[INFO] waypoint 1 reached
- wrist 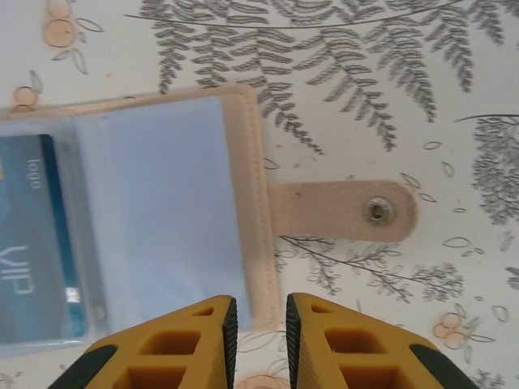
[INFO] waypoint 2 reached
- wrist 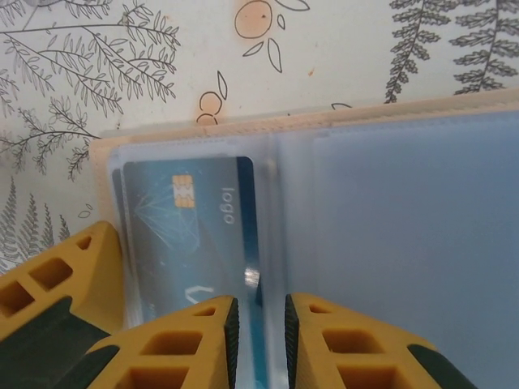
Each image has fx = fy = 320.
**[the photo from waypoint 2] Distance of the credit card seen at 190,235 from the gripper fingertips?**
0.036 m

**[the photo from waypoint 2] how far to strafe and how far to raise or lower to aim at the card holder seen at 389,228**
Right by 0.035 m and up by 0.024 m

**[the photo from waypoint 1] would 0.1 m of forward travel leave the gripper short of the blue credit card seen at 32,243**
No

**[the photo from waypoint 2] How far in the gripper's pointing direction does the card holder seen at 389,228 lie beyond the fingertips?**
0.006 m

